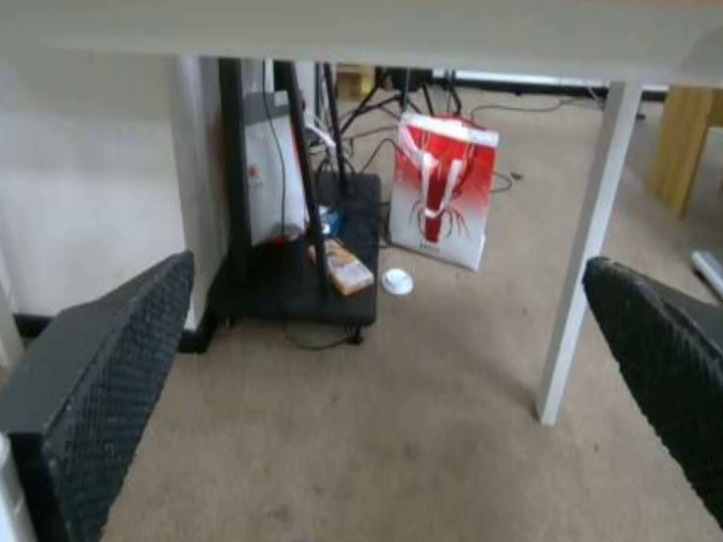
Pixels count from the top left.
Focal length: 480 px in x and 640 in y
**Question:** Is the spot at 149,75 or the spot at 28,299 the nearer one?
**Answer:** spot at 149,75

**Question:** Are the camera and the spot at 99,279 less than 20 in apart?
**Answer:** No.

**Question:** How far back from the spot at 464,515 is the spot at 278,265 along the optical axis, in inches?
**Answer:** 15.2

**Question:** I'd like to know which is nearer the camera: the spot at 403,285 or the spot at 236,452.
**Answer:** spot at 236,452

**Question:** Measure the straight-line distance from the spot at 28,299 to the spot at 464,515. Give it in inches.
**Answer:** 40.4

